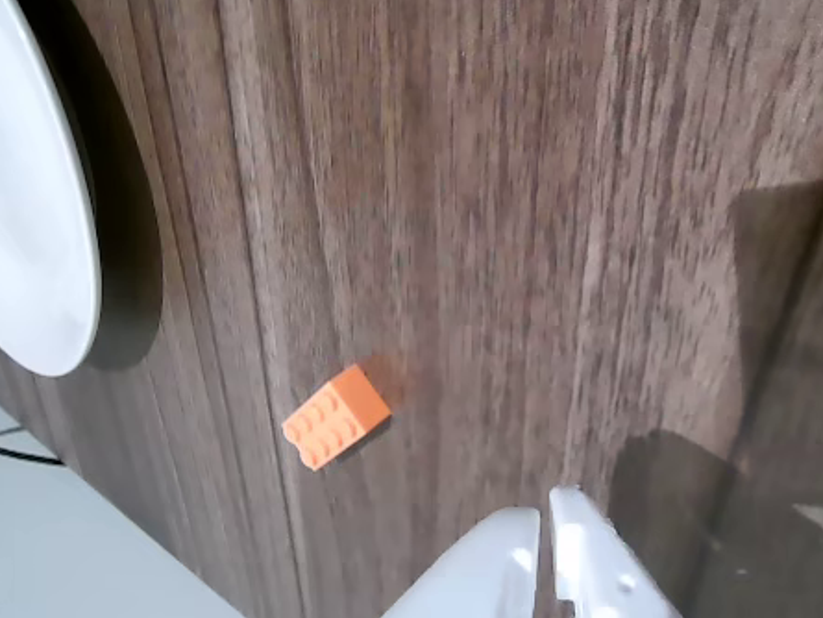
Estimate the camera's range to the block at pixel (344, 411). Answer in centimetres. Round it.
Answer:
The block at pixel (344, 411) sits about 17 centimetres away.
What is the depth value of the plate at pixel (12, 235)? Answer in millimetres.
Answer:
Around 288 millimetres.
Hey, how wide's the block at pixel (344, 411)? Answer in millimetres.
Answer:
Somewhere near 17 millimetres.
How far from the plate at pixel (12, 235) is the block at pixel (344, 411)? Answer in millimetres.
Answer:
It comes to 215 millimetres.
